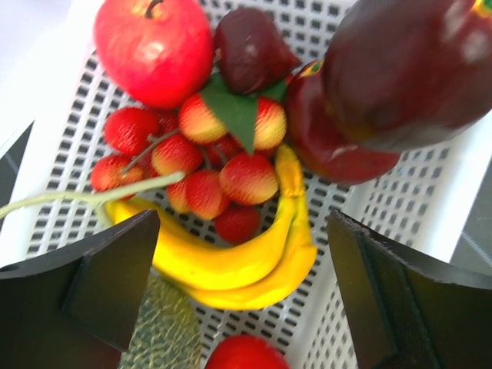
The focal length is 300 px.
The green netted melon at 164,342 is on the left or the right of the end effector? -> Left
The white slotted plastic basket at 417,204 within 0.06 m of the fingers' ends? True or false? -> False
